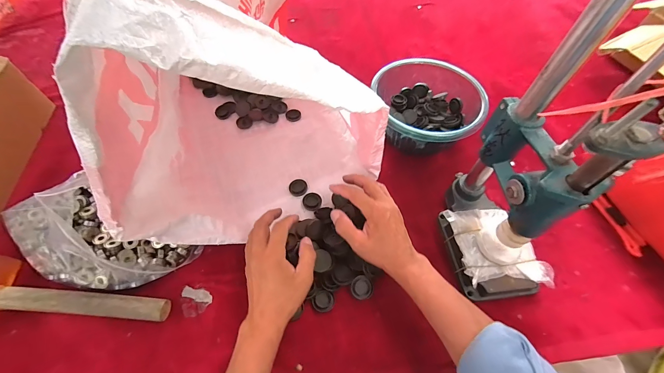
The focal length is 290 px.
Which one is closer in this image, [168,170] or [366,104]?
[366,104]

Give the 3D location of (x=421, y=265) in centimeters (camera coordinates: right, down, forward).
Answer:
(11.8, 10.4, 38.4)

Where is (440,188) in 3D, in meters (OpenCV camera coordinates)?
(0.203, 0.004, 0.545)

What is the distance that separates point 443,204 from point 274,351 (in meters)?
0.361

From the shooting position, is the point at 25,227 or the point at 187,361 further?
the point at 25,227

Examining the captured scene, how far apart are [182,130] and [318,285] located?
0.421 metres

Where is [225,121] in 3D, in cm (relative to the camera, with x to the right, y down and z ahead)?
(-22.4, -13.8, 61.7)

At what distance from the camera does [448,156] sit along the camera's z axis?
57.3 cm

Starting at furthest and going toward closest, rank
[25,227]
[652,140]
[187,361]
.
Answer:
[25,227], [187,361], [652,140]

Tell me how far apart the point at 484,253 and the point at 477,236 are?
30 millimetres

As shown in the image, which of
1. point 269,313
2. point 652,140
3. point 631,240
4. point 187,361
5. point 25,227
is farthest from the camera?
point 631,240

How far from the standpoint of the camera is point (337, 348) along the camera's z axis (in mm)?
406

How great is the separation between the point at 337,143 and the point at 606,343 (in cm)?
50.8

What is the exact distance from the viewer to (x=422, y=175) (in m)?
0.560

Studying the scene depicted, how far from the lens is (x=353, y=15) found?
0.879 m

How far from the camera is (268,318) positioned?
0.343 m

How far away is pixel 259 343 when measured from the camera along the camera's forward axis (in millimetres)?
333

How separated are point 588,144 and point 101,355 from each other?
598mm

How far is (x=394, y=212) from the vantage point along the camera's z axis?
404 millimetres

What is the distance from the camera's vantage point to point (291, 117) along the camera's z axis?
0.623 m

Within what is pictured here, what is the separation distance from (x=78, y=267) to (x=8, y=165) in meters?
0.308

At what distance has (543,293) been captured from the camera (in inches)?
17.20

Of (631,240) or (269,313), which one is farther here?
(631,240)
